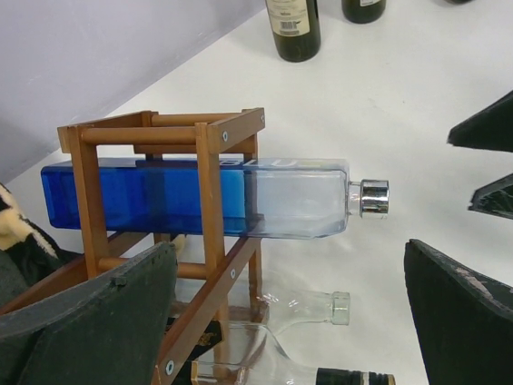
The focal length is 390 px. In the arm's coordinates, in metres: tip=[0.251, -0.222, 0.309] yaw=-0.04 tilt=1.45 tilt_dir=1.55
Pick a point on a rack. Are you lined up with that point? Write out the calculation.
Rack: at (206, 135)
Going straight down, the gripper lands at: (339, 373)
Error right in the image ≈ -0.067 m
Error up in the image ≈ 0.117 m
Image right, in the arm's axes = (cos(yaw), sin(yaw)) = (cos(-0.04), sin(-0.04)) = (0.999, -0.040)
Image up, in the arm's axes = (-sin(yaw), cos(yaw)) = (0.040, 0.999)
Move = error right · image right + error up · image up = -0.067 · (0.999, -0.040) + 0.117 · (0.040, 0.999) = (-0.062, 0.120) m
New position = tip + move = (0.251, -0.222) + (-0.062, 0.120) = (0.189, -0.102) m
Length of the move = √((-0.062)² + 0.120²) = 0.135 m
Lined up (within 0.02 m)? 0.135 ≥ 0.02, so no
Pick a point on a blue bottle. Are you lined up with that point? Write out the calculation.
Blue bottle: at (291, 199)
Going straight down, the gripper lands at: (339, 373)
Error right in the image ≈ -0.020 m
Error up in the image ≈ 0.108 m
Image right, in the arm's axes = (cos(yaw), sin(yaw)) = (cos(-0.04), sin(-0.04)) = (0.999, -0.040)
Image up, in the arm's axes = (-sin(yaw), cos(yaw)) = (0.040, 0.999)
Move = error right · image right + error up · image up = -0.020 · (0.999, -0.040) + 0.108 · (0.040, 0.999) = (-0.016, 0.109) m
New position = tip + move = (0.251, -0.222) + (-0.016, 0.109) = (0.235, -0.113) m
Length of the move = √((-0.016)² + 0.109²) = 0.110 m
Lined up (within 0.02 m)? 0.110 ≥ 0.02, so no
